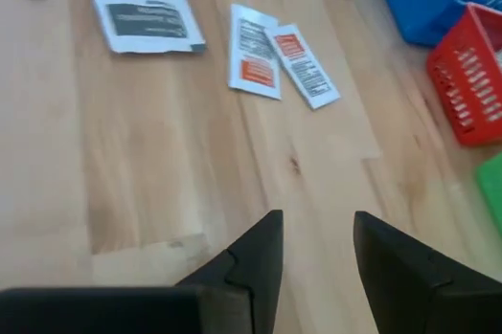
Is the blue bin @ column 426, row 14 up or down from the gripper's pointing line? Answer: up
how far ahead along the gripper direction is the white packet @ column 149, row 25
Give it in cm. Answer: approximately 8.6 centimeters
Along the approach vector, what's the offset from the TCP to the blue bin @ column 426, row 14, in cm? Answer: approximately 19.9 centimeters
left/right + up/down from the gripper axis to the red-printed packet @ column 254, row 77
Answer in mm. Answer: left 32 millimeters, up 41 millimeters
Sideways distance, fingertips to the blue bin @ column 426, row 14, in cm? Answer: right 10.7 centimeters
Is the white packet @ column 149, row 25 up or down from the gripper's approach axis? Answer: up
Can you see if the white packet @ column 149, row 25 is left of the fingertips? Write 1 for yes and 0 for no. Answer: 1
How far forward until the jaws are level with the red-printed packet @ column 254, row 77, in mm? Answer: approximately 100 millimeters
